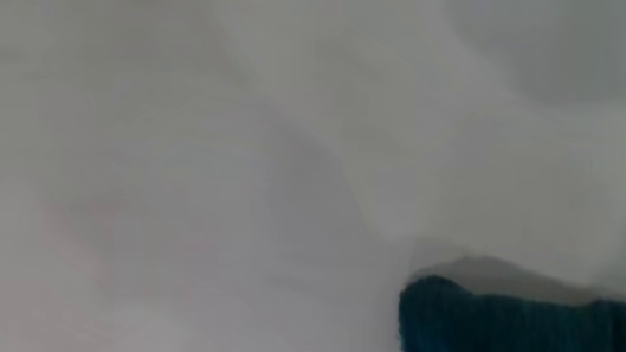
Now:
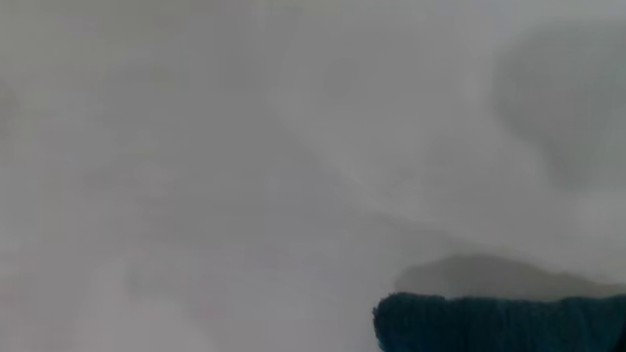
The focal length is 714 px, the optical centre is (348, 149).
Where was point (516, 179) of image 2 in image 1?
[418, 148]
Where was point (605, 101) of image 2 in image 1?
[515, 50]
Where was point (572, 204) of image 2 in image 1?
[482, 172]
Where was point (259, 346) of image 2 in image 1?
out of view
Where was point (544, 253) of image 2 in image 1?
[453, 230]
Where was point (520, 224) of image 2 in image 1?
[424, 200]
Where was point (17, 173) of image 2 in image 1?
out of view
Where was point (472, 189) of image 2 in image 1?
[369, 163]
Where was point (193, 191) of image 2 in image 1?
[38, 192]
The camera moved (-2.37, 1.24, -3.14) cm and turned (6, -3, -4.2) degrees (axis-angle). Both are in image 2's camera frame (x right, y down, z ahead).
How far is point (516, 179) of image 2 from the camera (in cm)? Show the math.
In image 1: (418, 148)
Lens distortion: small
Without the rotation = (418, 148) rotated by (-6, 3, 4.2) degrees = (454, 230)
Disparity in x = 454 − 516 = -62 px
Pixels from centre = 454 − 348 = 106 px
Depth = (focal length × move right − pixels from centre × move ahead) / disparity = (714 × (-2.37) − 106 × (-3.14)) / (-62) = (-1692.18 − (-332.84)) / (-62) = -1359.34 / (-62) = 21.9 cm
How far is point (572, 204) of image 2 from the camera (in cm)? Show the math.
In image 1: (482, 172)
Lens distortion: small
Without the rotation = (482, 172) rotated by (-6, 3, 4.2) degrees = (518, 259)
Disparity in y = 259 − 204 = 55 px
Pixels from centre = 259 − 149 = 110 px
Depth = (focal length × move down − pixels from centre × move ahead) / disparity = (714 × 1.24 − 110 × (-3.14)) / 55 = (885.36 − (-345.4)) / 55 = 1230.76 / 55 = 22.4 cm
